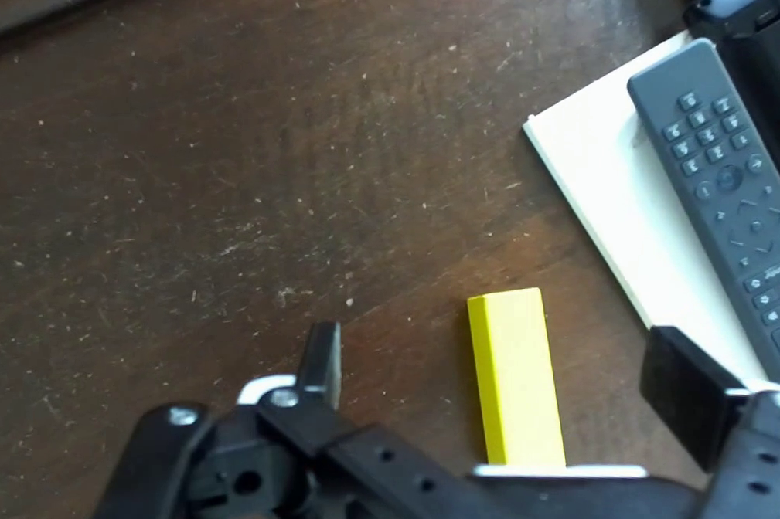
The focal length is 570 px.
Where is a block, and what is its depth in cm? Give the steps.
Pixel: (521, 342)
Endpoints: (477, 386), (553, 376)
Size in pixels = sqrt((553 - 477)**2 + (386 - 376)**2) = 77 px
True size ~ 3.5 cm
Depth = focal length * true size / size in pixels = 570 * 3.5 / 77 = 25.9 cm
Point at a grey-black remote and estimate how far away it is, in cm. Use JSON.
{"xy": [749, 211], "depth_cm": 27.3}
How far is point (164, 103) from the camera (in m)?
0.26
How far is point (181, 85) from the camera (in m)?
0.27
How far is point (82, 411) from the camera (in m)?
0.24
